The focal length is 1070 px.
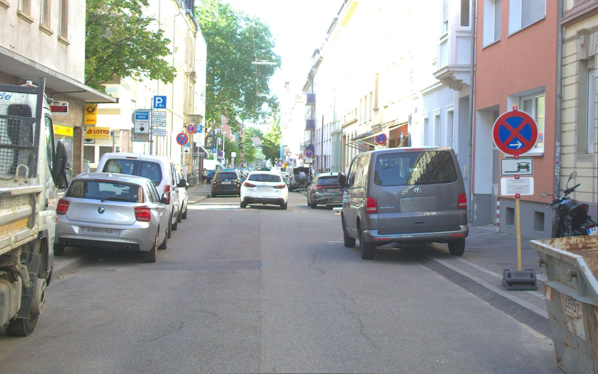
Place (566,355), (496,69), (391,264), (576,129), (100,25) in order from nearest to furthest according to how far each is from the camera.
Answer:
(566,355), (391,264), (576,129), (496,69), (100,25)

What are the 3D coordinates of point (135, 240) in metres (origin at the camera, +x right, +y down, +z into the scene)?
(-2.57, 0.91, 17.06)

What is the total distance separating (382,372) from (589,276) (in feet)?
6.12

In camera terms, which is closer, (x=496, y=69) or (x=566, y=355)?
(x=566, y=355)

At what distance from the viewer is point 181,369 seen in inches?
326

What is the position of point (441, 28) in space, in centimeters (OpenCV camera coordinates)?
(496, -527, 3653)

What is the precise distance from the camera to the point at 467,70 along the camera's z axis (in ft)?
94.7

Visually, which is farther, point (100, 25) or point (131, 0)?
point (131, 0)

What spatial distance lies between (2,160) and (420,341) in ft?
13.4

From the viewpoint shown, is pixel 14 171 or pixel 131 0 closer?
pixel 14 171

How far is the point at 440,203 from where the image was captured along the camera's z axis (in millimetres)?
18369

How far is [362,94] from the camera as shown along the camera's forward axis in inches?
2713

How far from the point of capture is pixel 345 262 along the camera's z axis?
18375mm

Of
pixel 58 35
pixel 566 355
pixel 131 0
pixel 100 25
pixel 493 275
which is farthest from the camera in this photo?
pixel 131 0

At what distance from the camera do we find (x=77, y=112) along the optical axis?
29328mm

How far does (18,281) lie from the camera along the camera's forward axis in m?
8.41

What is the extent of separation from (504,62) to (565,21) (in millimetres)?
5297

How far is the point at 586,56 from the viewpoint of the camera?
19794 millimetres

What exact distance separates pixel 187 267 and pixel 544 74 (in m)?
9.57

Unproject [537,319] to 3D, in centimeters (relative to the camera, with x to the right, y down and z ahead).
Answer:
(260, 147, 1157)

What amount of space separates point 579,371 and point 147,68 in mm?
38241

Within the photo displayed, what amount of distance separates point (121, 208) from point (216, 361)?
880 cm

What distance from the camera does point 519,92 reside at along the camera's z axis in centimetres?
2455
